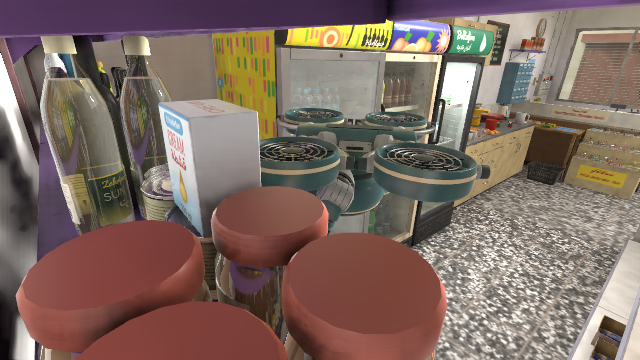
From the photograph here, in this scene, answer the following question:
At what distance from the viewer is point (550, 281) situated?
2553mm

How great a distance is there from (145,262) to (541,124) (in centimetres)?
603.7

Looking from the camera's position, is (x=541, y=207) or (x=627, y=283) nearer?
(x=627, y=283)

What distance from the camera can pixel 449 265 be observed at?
106.71 inches

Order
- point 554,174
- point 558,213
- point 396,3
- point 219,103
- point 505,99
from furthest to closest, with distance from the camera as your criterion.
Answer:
point 505,99 → point 554,174 → point 558,213 → point 219,103 → point 396,3

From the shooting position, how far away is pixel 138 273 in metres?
0.135

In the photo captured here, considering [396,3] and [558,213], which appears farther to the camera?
[558,213]

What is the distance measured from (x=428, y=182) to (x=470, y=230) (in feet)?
9.933

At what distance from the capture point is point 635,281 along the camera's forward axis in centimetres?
232.6

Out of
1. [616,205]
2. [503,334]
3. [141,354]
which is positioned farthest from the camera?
[616,205]

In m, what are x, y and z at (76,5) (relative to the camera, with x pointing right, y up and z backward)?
(-0.062, 0.045, -0.078)

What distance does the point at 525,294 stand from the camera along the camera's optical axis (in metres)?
2.402

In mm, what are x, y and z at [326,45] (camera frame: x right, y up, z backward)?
(32, 652, -1487)

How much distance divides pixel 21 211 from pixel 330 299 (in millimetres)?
558

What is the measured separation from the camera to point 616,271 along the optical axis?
243.1 cm

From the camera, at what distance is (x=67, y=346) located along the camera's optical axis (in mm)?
118

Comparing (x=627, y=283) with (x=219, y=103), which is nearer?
(x=219, y=103)

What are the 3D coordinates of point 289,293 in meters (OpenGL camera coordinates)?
(-0.013, -0.048, -0.129)

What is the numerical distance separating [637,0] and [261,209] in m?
0.180

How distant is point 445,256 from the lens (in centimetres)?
283.2

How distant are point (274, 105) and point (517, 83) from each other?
4.727 m

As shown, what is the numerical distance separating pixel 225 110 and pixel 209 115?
0.82 inches

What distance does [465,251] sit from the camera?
2915 mm
